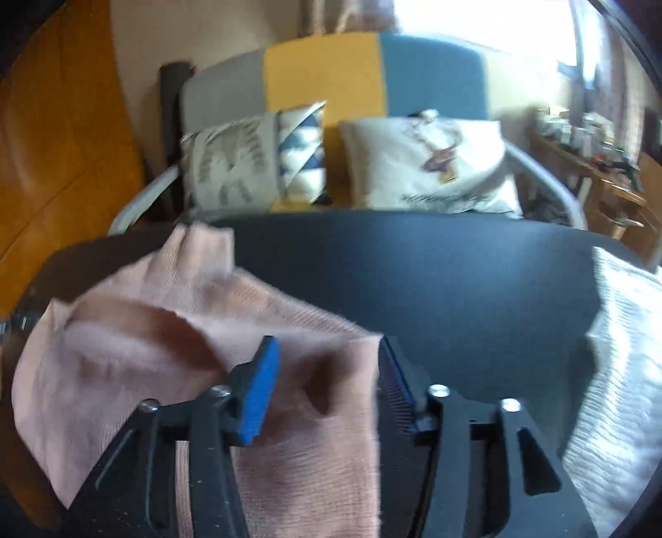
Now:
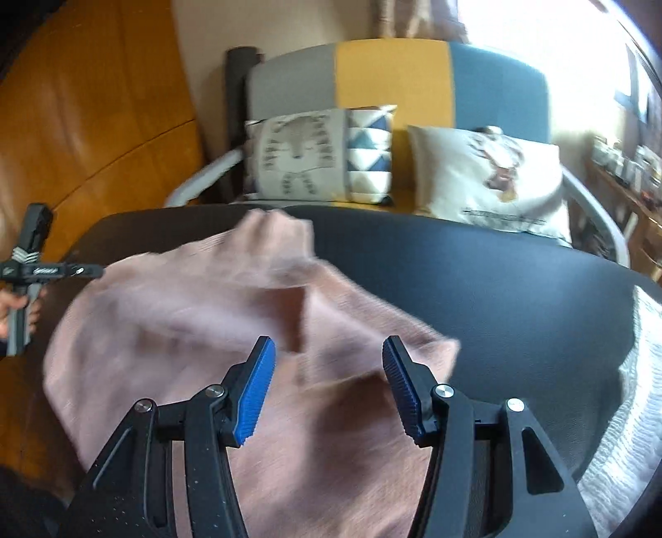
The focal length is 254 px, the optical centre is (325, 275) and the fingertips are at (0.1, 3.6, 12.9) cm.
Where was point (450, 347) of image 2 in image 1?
[369, 344]
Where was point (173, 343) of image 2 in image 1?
[108, 369]
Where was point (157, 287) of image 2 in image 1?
[97, 316]
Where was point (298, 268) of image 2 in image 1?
[218, 281]
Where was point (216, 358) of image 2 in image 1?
[144, 379]
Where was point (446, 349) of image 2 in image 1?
[365, 346]
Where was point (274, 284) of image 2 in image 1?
[199, 300]
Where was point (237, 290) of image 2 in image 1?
[167, 310]
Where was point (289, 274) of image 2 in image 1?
[211, 288]
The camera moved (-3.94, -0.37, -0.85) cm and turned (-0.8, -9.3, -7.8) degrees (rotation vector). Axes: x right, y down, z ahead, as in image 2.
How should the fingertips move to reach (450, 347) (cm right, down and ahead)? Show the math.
Match in image 1: (369, 344)
Lens distortion: too large to triangulate
Depth by eye ≈ 15.7 cm
Right of the camera ≈ 8.7 cm
Down from the camera ≈ 5.1 cm
From the fingertips = (right, down, depth) - fingertips = (8.7, 5.1, 15.7) - (0.1, 3.6, 12.9) = (8.6, 1.5, 2.8) cm
If I closed now, would that point be between the fingertips? no
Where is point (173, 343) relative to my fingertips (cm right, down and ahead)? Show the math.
Match in image 1: (108, 369)
Lens distortion: too large to triangulate
Depth by eye ≈ 18.5 cm
Right of the camera ≈ -13.2 cm
Down from the camera ≈ 5.9 cm
From the fingertips = (right, down, depth) - fingertips = (-13.2, 5.9, 18.5) - (0.1, 3.6, 12.9) = (-13.3, 2.3, 5.6) cm
If I closed now, would that point be between the fingertips? no
